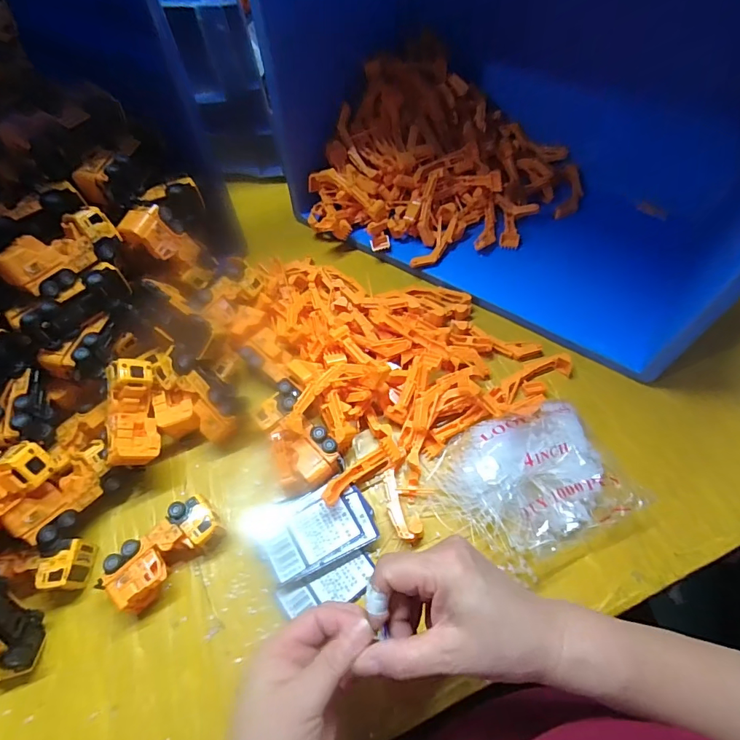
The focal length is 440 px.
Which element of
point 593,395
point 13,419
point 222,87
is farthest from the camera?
point 222,87

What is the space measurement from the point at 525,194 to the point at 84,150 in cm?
50.0

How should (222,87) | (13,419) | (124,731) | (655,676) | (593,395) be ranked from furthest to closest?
1. (222,87)
2. (593,395)
3. (13,419)
4. (124,731)
5. (655,676)

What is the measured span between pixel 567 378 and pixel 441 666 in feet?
1.112

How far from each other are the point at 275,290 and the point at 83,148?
22.2 centimetres

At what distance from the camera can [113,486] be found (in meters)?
0.417

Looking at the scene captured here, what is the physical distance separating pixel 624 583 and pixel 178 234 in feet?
1.743

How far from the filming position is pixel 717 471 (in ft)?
1.402

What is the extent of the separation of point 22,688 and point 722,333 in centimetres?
75.0

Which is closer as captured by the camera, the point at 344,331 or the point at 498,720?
the point at 498,720

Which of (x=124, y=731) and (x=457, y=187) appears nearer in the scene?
(x=124, y=731)

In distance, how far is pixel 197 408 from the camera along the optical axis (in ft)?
1.410

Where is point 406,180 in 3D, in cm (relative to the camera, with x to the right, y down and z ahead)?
(4.5, -23.7, 55.1)

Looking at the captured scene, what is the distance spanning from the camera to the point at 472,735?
344 millimetres

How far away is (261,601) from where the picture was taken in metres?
0.385

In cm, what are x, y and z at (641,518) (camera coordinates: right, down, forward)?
(25.1, 13.8, 40.8)

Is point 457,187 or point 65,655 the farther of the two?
point 457,187

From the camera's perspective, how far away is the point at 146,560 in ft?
1.200

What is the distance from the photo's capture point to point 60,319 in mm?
396

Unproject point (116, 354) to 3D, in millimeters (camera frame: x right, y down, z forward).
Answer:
(-262, -16, 458)

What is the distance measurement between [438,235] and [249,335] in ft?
0.865

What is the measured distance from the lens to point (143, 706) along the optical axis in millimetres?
342

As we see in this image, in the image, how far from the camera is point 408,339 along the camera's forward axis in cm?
47.2
